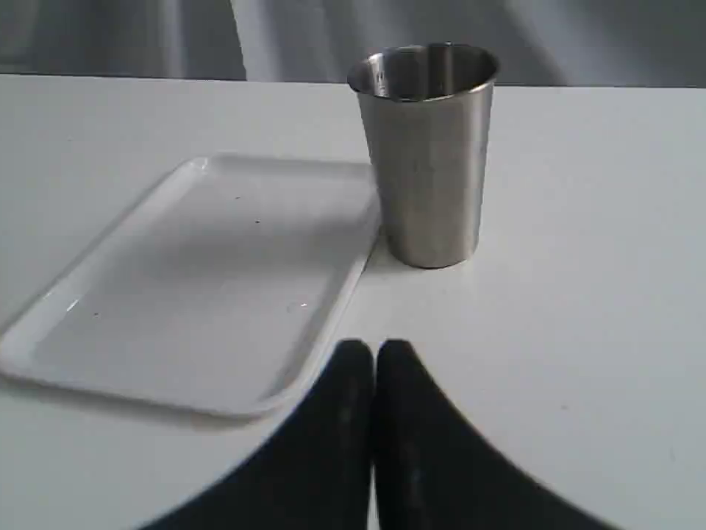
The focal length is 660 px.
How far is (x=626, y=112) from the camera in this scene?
1.942 ft

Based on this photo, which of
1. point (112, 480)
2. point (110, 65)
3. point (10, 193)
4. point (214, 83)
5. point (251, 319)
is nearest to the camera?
point (112, 480)

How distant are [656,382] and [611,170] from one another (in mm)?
227

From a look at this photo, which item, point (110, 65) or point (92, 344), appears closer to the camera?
point (92, 344)

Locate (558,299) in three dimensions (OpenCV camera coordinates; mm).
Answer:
(122, 20, 389)

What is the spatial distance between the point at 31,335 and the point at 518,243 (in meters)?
0.307

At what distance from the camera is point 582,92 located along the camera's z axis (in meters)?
0.639

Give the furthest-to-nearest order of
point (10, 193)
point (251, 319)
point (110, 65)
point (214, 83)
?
point (110, 65), point (214, 83), point (10, 193), point (251, 319)

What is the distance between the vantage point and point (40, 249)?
1.538ft

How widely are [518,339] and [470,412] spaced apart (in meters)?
0.060

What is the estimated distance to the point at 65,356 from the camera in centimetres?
37.6

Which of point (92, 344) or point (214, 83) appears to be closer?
point (92, 344)

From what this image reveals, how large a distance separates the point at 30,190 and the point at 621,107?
519mm

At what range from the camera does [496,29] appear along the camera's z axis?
33.60 inches

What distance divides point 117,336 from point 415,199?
191 mm

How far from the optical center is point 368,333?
375 millimetres

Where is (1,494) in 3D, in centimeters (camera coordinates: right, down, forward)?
(-15.8, 10.3, 30.5)

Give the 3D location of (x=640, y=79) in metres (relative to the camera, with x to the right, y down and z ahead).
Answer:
(0.381, -0.245, 0.862)

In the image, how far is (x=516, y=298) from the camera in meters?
0.392

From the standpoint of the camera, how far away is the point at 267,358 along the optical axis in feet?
1.194

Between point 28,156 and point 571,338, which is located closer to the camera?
point 571,338

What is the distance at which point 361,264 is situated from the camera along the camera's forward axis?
0.426 meters

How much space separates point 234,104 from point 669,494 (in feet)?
1.748
